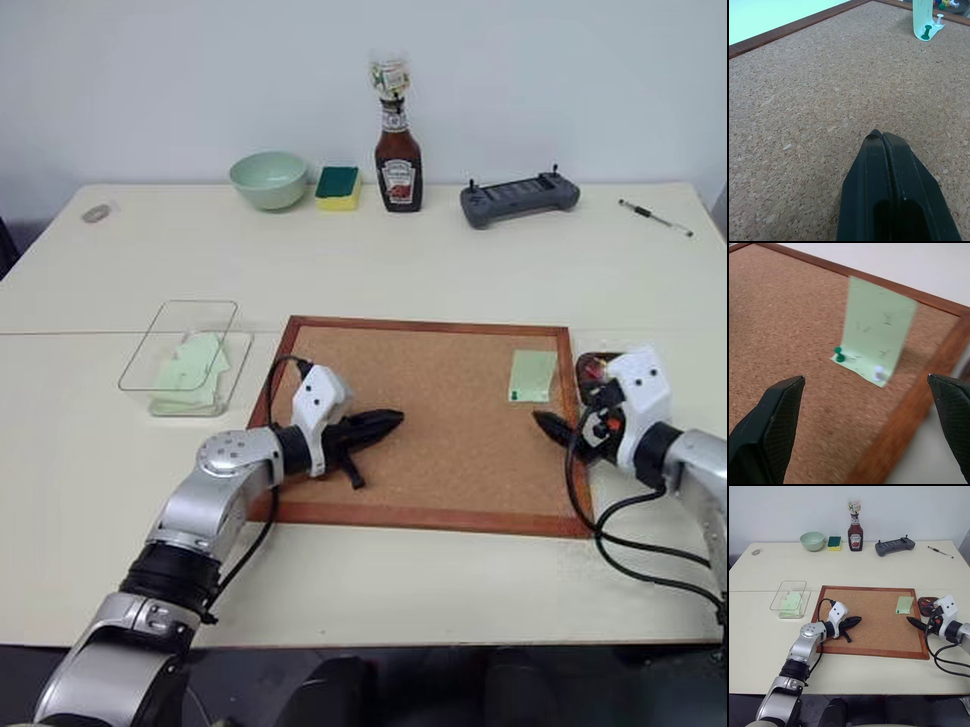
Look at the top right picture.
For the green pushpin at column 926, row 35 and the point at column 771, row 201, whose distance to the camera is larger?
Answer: the green pushpin at column 926, row 35
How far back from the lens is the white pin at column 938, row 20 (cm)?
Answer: 21.2 cm
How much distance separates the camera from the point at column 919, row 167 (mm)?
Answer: 71 mm
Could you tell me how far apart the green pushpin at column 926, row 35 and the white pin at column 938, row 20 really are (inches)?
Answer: 1.5 in
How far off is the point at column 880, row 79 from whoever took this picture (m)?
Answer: 0.150 m
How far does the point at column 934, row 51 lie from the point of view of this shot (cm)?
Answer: 17.7 cm
